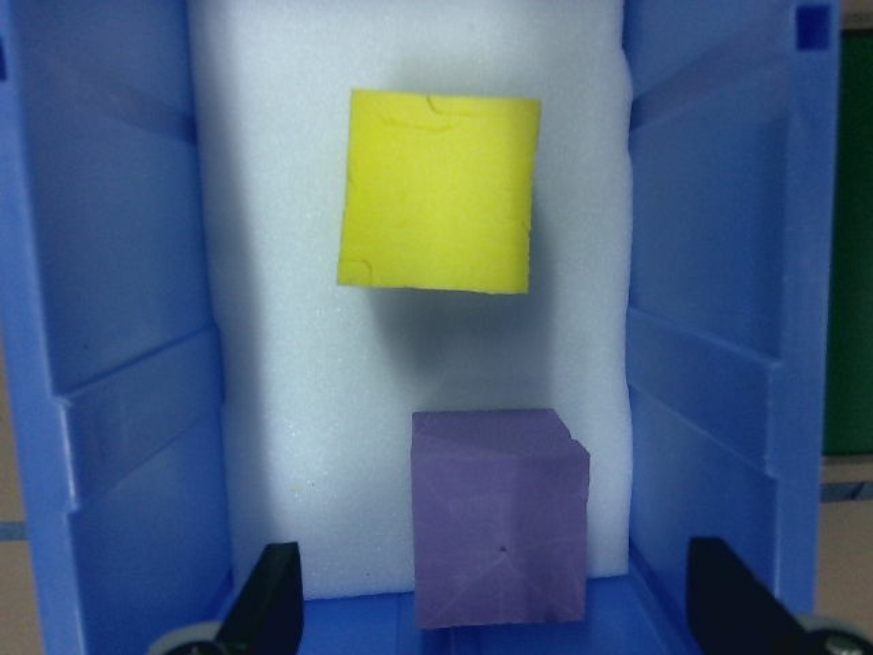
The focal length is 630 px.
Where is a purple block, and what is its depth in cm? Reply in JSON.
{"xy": [499, 517], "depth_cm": 20.8}
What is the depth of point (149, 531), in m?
0.200
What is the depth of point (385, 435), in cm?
26.5
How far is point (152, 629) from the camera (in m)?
0.200
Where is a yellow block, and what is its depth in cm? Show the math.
Position in the image: (437, 190)
Endpoints: (432, 289), (445, 95)
Span in the image = sqrt((445 - 432)^2 + (289 - 95)^2) = 194 px
Physical span: about 5.9 cm
Distance = focal length * physical span / span in the image = 630 * 5.9 / 194 = 19.2 cm
